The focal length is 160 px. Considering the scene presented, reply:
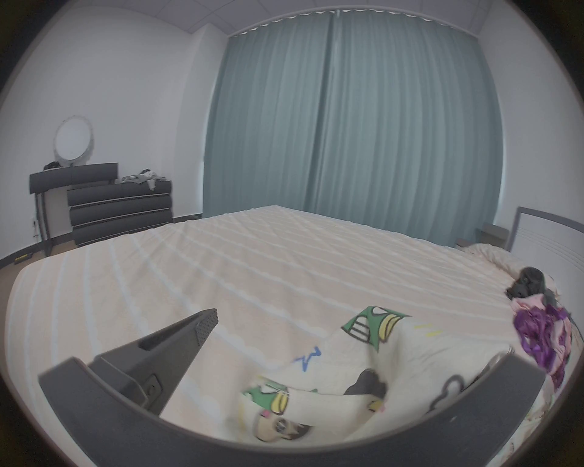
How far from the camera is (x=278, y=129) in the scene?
135.2 cm

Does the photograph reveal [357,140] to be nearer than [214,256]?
No

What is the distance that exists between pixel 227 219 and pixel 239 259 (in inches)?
15.54

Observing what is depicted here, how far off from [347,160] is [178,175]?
6.194ft

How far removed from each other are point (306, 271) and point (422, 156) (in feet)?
4.417

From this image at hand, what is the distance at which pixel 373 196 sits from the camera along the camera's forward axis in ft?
3.854

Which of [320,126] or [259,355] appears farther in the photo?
[320,126]

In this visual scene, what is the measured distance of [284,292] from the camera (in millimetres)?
273

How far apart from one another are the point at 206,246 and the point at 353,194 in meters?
1.179

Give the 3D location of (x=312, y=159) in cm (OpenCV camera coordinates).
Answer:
(18.7, -65.3, 130.6)

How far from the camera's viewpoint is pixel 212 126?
166.9 centimetres

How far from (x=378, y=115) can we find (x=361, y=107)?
0.525 feet

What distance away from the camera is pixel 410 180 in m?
1.026

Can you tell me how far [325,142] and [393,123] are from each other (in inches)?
23.48

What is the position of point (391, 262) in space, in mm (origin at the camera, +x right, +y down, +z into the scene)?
(324, 95, 453)

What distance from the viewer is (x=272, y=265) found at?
0.363 m

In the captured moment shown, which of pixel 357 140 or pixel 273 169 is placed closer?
pixel 357 140

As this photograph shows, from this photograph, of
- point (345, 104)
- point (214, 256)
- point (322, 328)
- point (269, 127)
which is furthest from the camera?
point (269, 127)

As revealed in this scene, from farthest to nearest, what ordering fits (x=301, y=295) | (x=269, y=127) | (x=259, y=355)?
(x=269, y=127), (x=301, y=295), (x=259, y=355)

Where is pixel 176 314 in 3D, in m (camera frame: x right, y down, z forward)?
(-0.165, 0.117, 0.181)

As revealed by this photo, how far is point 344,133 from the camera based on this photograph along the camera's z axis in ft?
3.764

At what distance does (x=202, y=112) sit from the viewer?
61.02 inches

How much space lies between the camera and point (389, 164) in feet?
3.496
